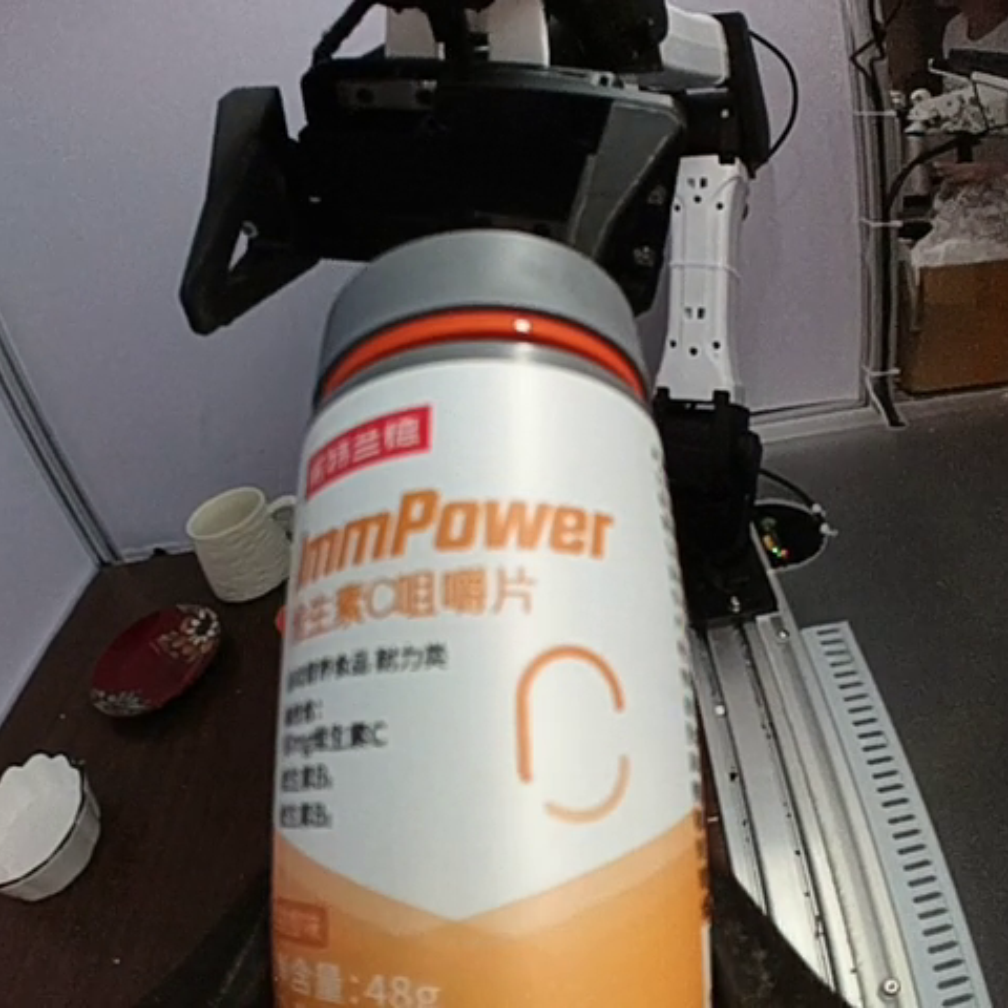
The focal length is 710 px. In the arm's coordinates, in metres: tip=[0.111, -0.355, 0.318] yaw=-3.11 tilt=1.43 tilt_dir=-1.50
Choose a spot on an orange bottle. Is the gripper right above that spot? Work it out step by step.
Orange bottle: pixel (490, 694)
Spot straight below the gripper: (492, 892)
Offset right in the picture ≈ 0.012 m
Offset up in the picture ≈ -0.005 m, ignoring height (the point only appears above the landing spot because of the viewpoint)
Picture right, in the arm's axes = (cos(yaw), sin(yaw)) = (cos(-3.11), sin(-3.11)) = (-1.000, -0.032)
Picture up, in the arm's axes = (-sin(yaw), cos(yaw)) = (0.032, -1.000)
Move = offset right · picture right + offset up · picture up = 0.012 · (-1.000, -0.032) + (-0.005) · (0.032, -1.000) = (-0.012, 0.005) m
New position = tip + move = (0.111, -0.355) + (-0.012, 0.005) = (0.099, -0.350) m
Length of the move = √((-0.012)² + 0.005²) = 0.013 m
Lined up (within 0.02 m)? 0.013 < 0.02, so yes
